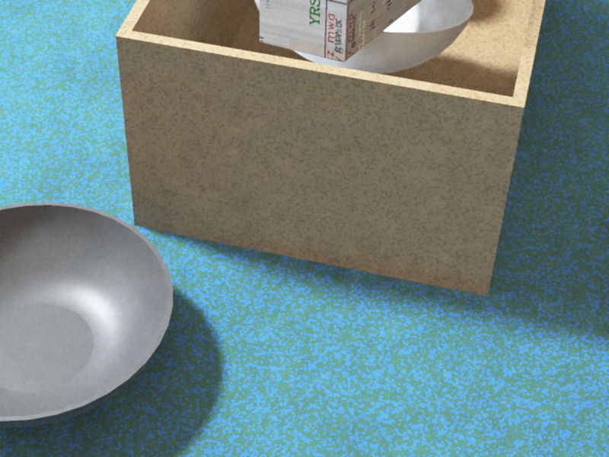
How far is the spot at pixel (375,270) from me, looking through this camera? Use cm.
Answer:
Around 88.2 centimeters
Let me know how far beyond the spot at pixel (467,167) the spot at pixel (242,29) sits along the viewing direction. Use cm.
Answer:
Around 28.5 centimeters
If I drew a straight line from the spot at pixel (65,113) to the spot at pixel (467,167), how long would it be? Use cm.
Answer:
Around 36.2 centimeters
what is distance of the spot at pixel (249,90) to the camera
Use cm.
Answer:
Around 79.5 centimeters
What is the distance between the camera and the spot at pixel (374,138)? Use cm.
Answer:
Around 79.7 centimeters
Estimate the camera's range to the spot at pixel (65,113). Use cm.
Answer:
Around 99.8 centimeters
